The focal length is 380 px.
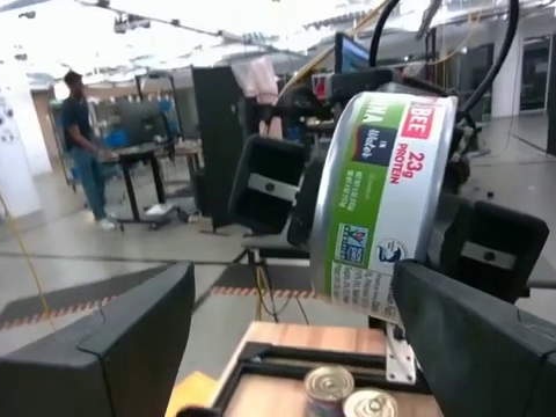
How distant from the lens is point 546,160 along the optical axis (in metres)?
5.115

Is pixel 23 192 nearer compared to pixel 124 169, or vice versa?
pixel 124 169

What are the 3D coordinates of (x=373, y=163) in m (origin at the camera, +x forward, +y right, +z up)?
(0.117, 0.029, 0.014)

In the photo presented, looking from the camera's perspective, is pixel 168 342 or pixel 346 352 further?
pixel 346 352

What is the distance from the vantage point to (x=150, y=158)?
446.9 cm

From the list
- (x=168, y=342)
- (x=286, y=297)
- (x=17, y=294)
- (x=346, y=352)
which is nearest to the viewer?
(x=168, y=342)

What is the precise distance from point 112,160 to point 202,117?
1.450 metres

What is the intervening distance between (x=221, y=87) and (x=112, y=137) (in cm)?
167.2

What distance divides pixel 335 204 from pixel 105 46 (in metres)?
5.767

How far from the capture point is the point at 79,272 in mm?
3456

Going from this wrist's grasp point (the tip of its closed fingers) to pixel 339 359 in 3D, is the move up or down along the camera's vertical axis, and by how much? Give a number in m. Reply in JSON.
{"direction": "down", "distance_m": 0.282}

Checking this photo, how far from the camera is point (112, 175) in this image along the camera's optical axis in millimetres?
4956

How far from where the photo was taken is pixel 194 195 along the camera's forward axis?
468.1 centimetres

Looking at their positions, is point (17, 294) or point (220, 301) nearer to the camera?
point (220, 301)

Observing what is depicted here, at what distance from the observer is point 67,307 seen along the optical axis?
285.3 cm

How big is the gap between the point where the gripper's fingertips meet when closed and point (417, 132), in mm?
58

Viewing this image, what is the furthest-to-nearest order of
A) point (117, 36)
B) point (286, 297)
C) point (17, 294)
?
point (117, 36) > point (17, 294) > point (286, 297)

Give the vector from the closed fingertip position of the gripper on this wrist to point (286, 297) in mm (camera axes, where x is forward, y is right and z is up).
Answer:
(2528, 52, -603)

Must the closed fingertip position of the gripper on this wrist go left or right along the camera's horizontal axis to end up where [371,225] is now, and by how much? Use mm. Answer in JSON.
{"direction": "right", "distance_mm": 22}

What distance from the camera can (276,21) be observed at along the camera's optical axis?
5.043 metres

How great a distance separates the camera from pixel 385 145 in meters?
0.118

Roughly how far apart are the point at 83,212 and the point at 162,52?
2.564m

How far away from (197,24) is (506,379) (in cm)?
551.5

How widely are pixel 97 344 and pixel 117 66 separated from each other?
5.753 metres

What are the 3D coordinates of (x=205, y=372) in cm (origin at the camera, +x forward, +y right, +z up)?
(200.5, -39.4, -88.9)

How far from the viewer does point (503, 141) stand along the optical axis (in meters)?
5.456

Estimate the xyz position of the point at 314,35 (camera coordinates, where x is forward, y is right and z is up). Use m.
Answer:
(5.236, 0.501, 2.404)
